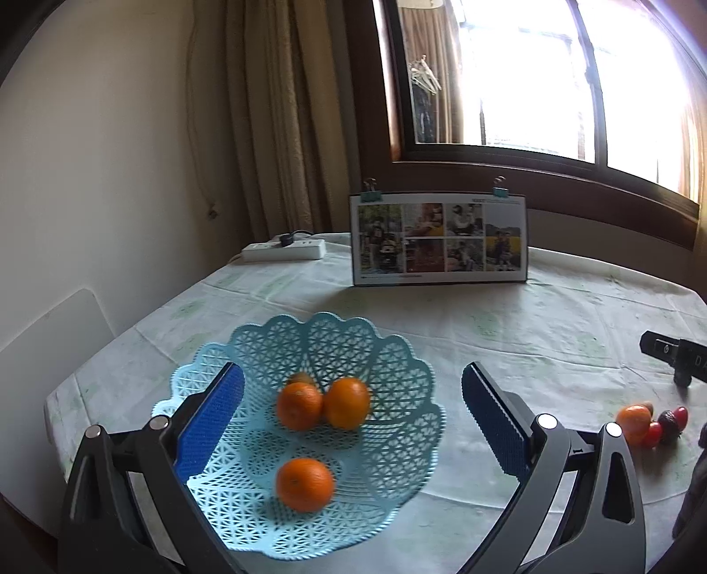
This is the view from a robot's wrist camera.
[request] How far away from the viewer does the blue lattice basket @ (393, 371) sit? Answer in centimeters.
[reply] 21.8 centimeters
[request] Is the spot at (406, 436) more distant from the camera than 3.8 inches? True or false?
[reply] True
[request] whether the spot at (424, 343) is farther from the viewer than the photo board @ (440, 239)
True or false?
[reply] False
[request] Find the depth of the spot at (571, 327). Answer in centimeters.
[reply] 27.3 centimeters
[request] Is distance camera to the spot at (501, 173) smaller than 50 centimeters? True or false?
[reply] False
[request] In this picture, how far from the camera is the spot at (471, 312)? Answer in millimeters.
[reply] 338 millimeters
